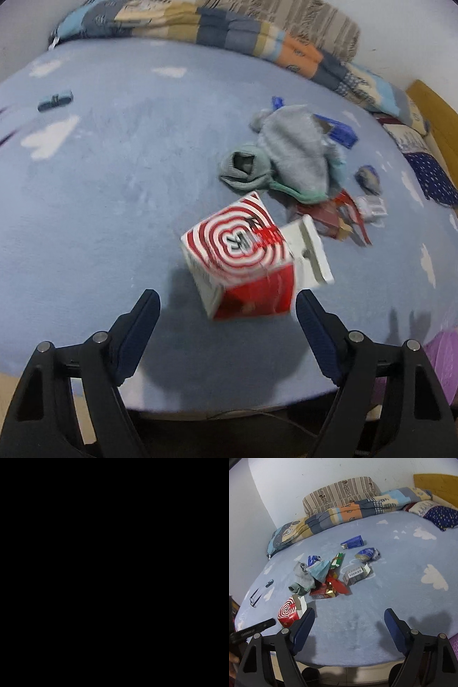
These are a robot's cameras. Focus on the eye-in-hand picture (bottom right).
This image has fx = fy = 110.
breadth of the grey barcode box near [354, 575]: 0.04 meters
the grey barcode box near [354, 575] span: 0.09 meters
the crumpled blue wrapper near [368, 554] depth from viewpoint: 0.36 meters
